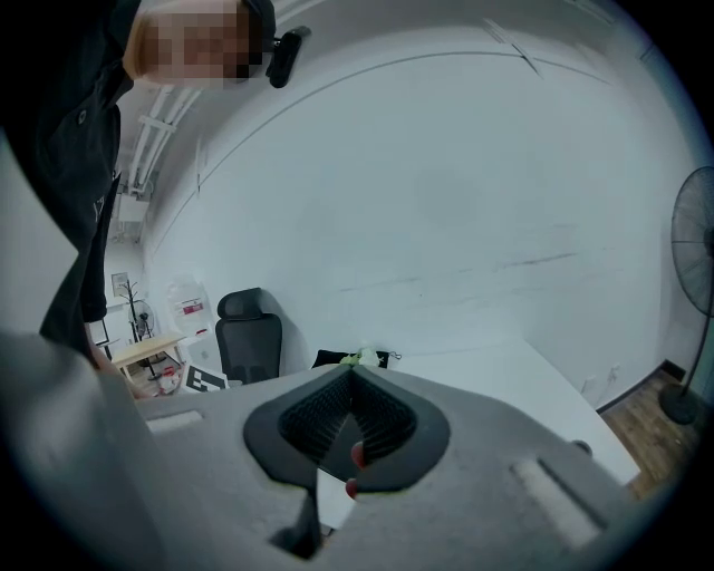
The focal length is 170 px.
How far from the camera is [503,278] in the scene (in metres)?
0.481

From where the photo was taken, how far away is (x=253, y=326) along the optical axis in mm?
807

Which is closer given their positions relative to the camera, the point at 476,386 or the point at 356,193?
the point at 476,386

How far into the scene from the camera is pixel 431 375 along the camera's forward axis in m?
0.498

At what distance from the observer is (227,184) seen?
880 mm

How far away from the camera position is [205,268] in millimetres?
1089

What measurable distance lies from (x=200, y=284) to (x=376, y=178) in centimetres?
154.2

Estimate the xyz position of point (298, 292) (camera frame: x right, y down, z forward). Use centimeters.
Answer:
(-26.3, 4.8, 78.2)

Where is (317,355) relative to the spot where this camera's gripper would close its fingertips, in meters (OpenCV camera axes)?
(-0.162, 0.284, 0.634)

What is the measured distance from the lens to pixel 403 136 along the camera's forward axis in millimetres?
516

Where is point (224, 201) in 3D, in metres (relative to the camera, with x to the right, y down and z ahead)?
(-0.860, -0.544, 0.903)

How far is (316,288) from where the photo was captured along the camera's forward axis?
742mm

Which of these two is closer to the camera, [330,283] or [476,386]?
[476,386]

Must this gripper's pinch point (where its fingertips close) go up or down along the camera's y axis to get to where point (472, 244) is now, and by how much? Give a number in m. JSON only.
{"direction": "up", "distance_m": 0.184}

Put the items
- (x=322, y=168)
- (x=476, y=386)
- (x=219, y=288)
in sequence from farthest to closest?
1. (x=219, y=288)
2. (x=322, y=168)
3. (x=476, y=386)

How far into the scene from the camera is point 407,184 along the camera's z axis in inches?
21.55

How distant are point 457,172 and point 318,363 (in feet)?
3.072

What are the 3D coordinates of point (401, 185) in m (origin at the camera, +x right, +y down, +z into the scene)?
(0.173, -0.355, 0.557)

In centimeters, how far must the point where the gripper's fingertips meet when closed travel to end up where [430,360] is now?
59.6

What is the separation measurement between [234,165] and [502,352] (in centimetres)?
170.0

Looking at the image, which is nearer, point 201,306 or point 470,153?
point 470,153

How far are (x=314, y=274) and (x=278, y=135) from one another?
2.610 feet

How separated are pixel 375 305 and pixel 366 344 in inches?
7.15

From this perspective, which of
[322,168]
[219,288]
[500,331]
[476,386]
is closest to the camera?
[476,386]

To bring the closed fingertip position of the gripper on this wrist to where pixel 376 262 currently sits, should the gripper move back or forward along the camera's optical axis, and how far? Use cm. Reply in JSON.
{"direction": "forward", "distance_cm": 52.7}

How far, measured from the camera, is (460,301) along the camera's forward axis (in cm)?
54.8

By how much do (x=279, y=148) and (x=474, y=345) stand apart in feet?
4.188
